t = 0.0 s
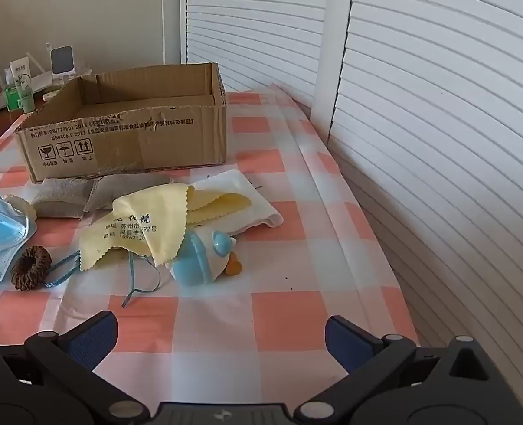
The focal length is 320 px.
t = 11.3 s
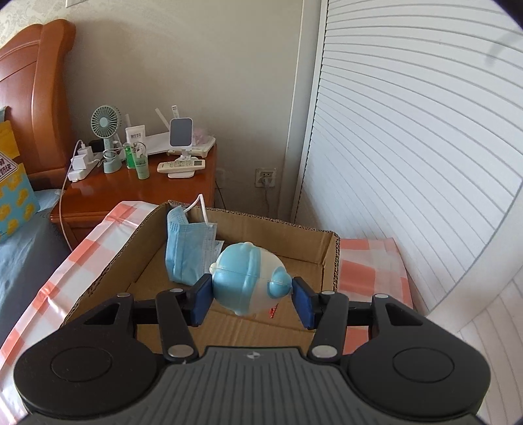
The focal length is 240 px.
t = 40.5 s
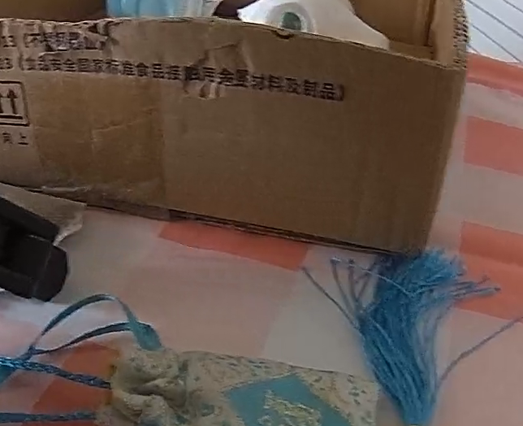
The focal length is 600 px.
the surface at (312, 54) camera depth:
181mm
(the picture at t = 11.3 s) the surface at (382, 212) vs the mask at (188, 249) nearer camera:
The mask at (188, 249)
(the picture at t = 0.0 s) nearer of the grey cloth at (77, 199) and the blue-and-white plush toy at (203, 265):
The blue-and-white plush toy
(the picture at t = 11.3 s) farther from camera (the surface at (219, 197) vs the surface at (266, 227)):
The surface at (219, 197)
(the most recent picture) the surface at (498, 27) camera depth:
609mm
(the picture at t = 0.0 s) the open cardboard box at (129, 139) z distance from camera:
330mm
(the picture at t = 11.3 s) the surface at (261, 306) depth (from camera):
127mm
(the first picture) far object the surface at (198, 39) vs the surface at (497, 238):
The surface at (198, 39)
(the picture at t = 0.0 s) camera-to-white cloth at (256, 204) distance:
302mm
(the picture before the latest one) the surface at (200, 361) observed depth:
52mm
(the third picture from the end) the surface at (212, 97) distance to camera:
540mm
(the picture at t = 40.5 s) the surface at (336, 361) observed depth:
180mm
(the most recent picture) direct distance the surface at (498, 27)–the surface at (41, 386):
609mm
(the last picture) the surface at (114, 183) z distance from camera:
227mm
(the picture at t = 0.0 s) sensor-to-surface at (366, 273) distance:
268mm
